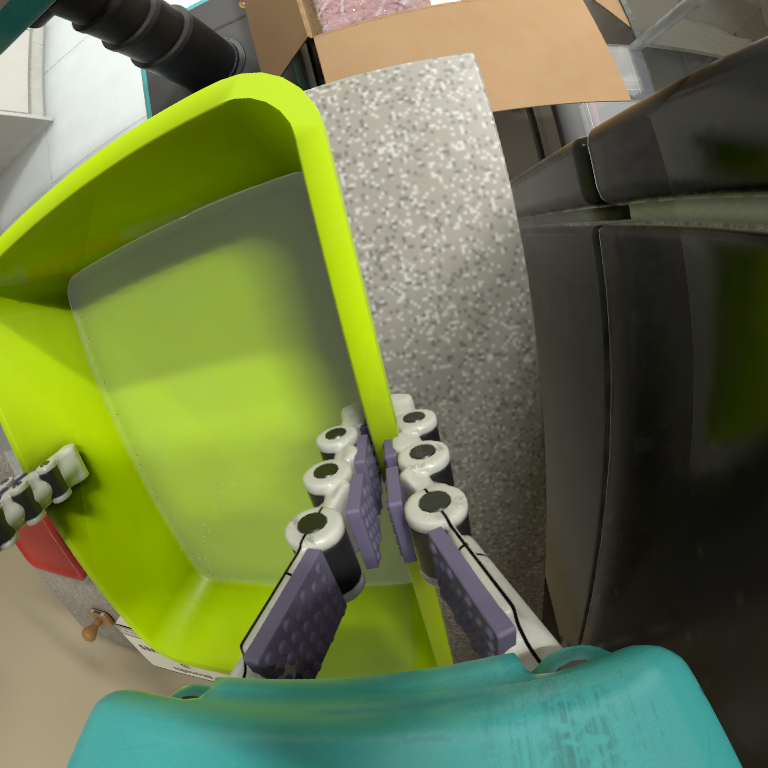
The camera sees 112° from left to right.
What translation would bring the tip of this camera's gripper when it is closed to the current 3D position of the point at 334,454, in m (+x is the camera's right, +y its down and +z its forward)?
(-0.016, 0.002, -0.018)

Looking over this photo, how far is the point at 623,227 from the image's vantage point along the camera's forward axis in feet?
0.598

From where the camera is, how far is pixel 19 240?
0.115 meters

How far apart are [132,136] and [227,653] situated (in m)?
0.310

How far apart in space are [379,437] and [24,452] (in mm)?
222

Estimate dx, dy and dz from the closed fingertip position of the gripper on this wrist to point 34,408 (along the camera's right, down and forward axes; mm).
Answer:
(-217, -7, 29)

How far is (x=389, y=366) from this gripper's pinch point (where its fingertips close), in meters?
0.157

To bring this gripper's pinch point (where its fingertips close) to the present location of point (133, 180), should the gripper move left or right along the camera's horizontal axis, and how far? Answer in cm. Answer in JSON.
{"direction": "left", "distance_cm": 9.8}

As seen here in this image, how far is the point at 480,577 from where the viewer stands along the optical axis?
6.5cm

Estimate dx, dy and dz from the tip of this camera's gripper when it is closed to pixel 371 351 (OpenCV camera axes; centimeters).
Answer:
(-0.3, -3.2, -3.3)

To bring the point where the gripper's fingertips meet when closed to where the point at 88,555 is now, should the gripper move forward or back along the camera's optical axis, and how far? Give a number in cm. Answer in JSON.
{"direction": "forward", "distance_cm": 4.7}

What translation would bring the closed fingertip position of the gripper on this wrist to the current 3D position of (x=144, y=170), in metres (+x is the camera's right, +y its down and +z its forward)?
(-0.090, -0.103, -0.034)

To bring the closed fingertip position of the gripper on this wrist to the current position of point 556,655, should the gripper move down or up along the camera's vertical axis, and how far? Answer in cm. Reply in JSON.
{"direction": "down", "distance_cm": 1.8}

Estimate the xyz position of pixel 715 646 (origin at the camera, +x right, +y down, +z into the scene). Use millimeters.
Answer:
(157, 124, 109)

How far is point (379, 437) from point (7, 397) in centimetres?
22.6

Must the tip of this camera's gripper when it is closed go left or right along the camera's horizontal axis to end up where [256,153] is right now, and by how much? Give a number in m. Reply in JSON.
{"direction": "left", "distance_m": 0.051}

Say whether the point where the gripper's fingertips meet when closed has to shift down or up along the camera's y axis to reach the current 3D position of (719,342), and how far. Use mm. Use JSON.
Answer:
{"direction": "up", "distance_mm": 38}

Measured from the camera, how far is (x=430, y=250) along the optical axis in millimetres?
266

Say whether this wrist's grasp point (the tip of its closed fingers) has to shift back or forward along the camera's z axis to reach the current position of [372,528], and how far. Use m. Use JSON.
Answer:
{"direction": "back", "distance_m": 0.044}

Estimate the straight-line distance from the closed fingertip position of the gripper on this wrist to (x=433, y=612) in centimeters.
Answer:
8.5
